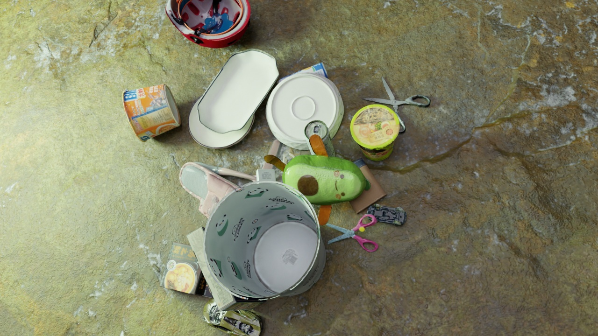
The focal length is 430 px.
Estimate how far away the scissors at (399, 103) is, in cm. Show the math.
Edges: (364, 98), (402, 132)
Physical span across the line of sight ≈ 13.4 cm
Apparent span = √((402 − 364)² + (132 − 98)²) = 51 px
Distance from the camera = focal length × physical span / apparent span = 430 × 13.4 / 51 = 113.0 cm
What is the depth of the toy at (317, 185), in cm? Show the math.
Edges: (266, 155), (325, 224)
Physical span across the line of sight ≈ 21.1 cm
Apparent span = √((325 − 266)² + (224 − 155)²) = 91 px
Distance from the camera = focal length × physical span / apparent span = 430 × 21.1 / 91 = 99.7 cm
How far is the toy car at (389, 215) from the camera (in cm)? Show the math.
Edges: (367, 211), (406, 217)
Physical span across the line of sight ≈ 9.4 cm
Apparent span = √((406 − 367)² + (217 − 211)²) = 39 px
Distance from the camera = focal length × physical span / apparent span = 430 × 9.4 / 39 = 103.6 cm
